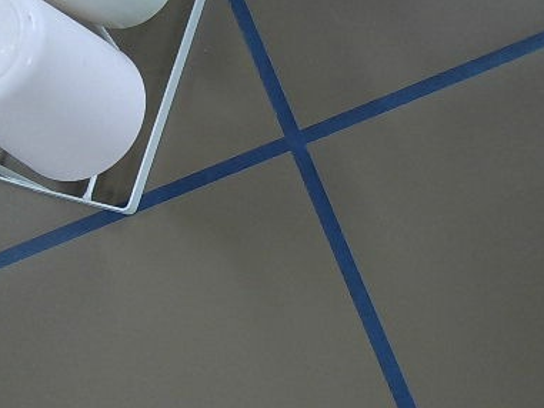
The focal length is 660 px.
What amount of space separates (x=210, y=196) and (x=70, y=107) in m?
0.137

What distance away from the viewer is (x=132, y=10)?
1.131ft

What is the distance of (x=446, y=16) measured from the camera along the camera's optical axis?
422 mm

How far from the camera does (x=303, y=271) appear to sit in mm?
400

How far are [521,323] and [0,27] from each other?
12.24 inches

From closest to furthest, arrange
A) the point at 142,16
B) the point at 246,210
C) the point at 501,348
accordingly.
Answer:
the point at 142,16 < the point at 501,348 < the point at 246,210

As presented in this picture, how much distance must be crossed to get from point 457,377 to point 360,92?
18.2 centimetres

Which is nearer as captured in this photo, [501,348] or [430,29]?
[501,348]

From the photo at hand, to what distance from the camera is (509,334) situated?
381 mm

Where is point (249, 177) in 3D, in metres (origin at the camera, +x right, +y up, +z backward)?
(-0.014, 0.016, -0.415)

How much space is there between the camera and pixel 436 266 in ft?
1.290

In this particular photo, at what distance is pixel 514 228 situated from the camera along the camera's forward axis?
39.3 cm

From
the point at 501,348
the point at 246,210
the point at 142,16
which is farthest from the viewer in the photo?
the point at 246,210

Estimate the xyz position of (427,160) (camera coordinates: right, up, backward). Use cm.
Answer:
(9.5, 2.7, -40.6)

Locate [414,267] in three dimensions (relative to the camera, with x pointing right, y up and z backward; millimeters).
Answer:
(85, -38, -394)

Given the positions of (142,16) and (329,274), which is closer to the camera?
(142,16)

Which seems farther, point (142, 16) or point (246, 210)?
point (246, 210)

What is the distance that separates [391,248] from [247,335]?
0.331 feet

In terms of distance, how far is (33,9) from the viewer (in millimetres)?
273

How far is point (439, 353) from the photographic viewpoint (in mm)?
384

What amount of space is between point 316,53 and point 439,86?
8.0 cm

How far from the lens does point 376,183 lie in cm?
40.7

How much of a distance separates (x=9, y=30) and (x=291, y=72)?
197 millimetres
